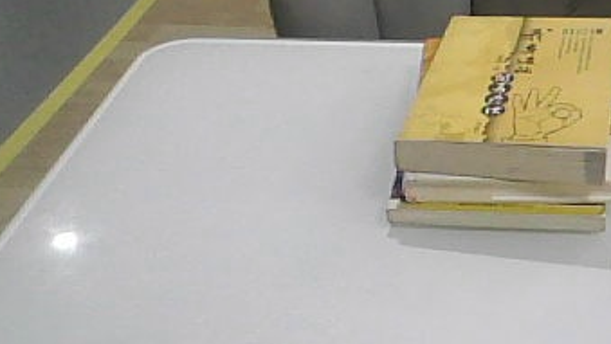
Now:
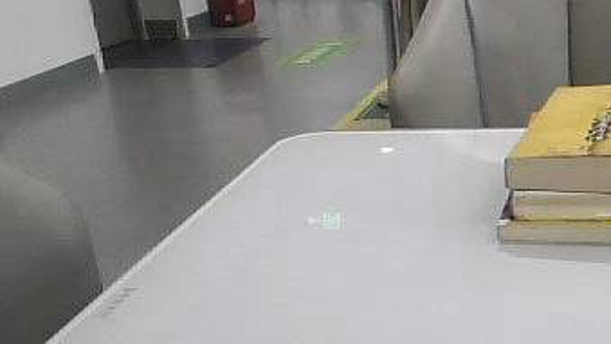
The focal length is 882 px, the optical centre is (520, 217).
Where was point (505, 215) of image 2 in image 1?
[395, 193]
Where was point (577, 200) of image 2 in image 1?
[471, 185]
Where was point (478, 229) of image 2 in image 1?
[367, 204]
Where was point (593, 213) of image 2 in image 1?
[488, 198]
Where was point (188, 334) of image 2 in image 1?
out of view
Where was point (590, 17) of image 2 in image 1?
out of view
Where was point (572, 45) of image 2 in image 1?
out of view
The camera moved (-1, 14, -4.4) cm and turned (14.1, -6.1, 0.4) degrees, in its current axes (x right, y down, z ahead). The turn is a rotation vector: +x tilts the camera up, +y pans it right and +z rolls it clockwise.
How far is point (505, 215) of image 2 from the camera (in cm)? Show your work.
Match in image 1: (395, 193)
Lens distortion: small
Corrected for the turn = (395, 193) rotated by (-14.1, 6.1, -0.4) degrees = (489, 413)
Shift in y = 413 − 215 = 198 px
Pixels from centre = 413 − 217 = 196 px
Depth = (focal length × move down − pixels from centre × move ahead) ÷ shift = (882 × 14 − 196 × (-4.4)) ÷ 198 = (12348 − (-862.4)) ÷ 198 = 13210.4 ÷ 198 = 66.7 cm
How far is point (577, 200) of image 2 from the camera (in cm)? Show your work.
Match in image 1: (471, 185)
Lens distortion: small
Corrected for the turn = (471, 185) rotated by (-14.1, 6.1, -0.4) degrees = (566, 405)
Shift in y = 405 − 200 = 205 px
Pixels from centre = 405 − 217 = 188 px
Depth = (focal length × move down − pixels from centre × move ahead) ÷ shift = (882 × 14 − 188 × (-4.4)) ÷ 205 = (12348 − (-827.2)) ÷ 205 = 13175.2 ÷ 205 = 64.3 cm
